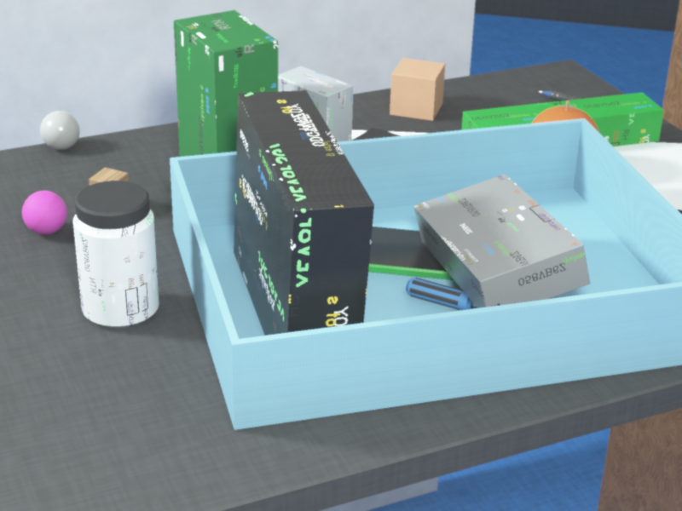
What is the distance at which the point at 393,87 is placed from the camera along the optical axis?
1.400 meters

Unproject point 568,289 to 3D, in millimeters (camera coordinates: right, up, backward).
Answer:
(179, -27, -1015)

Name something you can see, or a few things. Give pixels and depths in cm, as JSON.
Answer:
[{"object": "box", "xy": [298, 216], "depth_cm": 89.6}]

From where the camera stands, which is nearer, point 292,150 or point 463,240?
point 292,150

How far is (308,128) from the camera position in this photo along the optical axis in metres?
1.013

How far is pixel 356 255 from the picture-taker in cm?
92.5

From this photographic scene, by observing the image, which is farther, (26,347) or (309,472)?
(26,347)

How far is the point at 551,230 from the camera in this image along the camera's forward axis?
1035 mm

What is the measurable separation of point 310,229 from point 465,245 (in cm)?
19.0

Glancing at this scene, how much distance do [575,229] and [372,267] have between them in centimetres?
20.9

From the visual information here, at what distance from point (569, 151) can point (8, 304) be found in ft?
1.790

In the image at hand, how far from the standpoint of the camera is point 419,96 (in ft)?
4.582

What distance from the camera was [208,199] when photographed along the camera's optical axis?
3.835ft

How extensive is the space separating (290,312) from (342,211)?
0.286 feet

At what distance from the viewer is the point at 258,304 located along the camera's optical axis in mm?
1044

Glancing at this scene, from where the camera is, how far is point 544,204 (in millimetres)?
1236

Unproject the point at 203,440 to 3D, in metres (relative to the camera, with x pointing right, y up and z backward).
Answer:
(-0.099, -0.133, -0.924)

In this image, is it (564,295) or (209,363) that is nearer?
(209,363)
